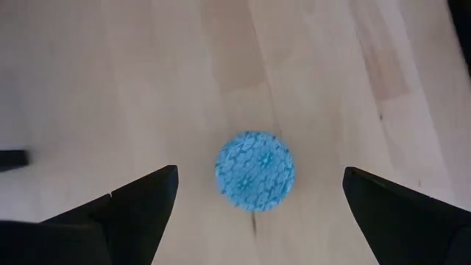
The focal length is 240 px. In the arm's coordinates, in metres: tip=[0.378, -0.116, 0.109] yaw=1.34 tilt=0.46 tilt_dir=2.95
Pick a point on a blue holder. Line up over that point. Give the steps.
Blue holder: at (255, 171)
Going straight down, the gripper lands at: (253, 170)
Error right in the picture ≈ 0.001 m
Error up in the picture ≈ -0.001 m
Picture right, in the arm's axes = (cos(yaw), sin(yaw)) = (cos(1.34), sin(1.34)) = (0.229, 0.973)
Picture up, in the arm's axes = (-sin(yaw), cos(yaw)) = (-0.973, 0.229)
Move = error right · picture right + error up · picture up = 0.001 · (0.229, 0.973) + (-0.001) · (-0.973, 0.229) = (0.001, 0.001) m
Target = tip + move = (0.378, -0.116) + (0.001, 0.001) = (0.379, -0.115) m
Distance to move = √(0.001² + 0.001²) = 0.001 m
Lined up before the move (within 0.02 m)? 0.001 < 0.02, so yes
